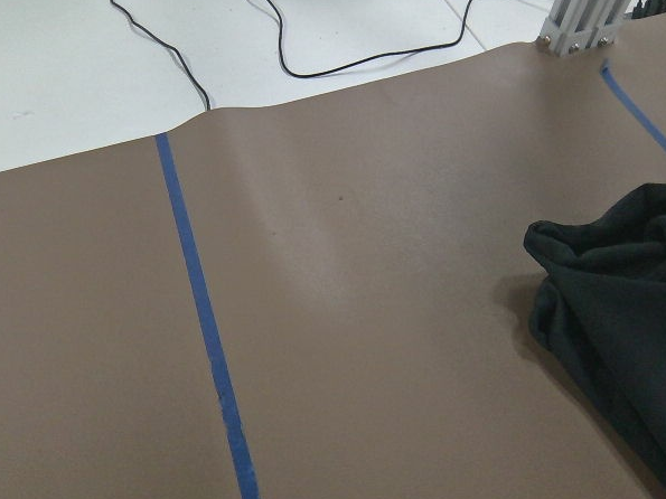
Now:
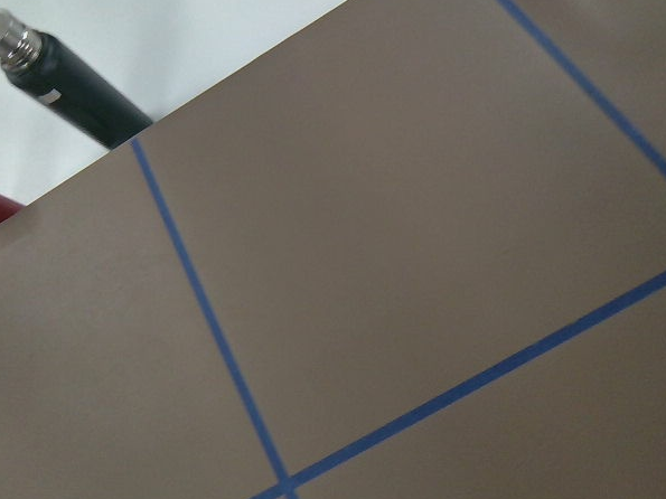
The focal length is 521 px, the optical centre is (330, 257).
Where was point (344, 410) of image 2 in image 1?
out of view
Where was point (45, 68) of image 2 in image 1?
out of view
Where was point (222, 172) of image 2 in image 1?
out of view
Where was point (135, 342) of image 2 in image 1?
out of view
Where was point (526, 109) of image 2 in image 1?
[133, 396]
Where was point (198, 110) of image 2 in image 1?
out of view
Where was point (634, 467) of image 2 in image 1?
out of view
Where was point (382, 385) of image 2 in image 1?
out of view
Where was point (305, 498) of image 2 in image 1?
out of view
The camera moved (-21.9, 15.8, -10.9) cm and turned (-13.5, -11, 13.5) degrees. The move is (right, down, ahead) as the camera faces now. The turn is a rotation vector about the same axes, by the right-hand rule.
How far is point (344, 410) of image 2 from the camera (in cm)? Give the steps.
Match in image 1: out of view, so can't triangulate
Depth: about 43.6 cm
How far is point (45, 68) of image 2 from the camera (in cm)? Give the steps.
Match in image 1: out of view, so can't triangulate
Depth: about 55.1 cm
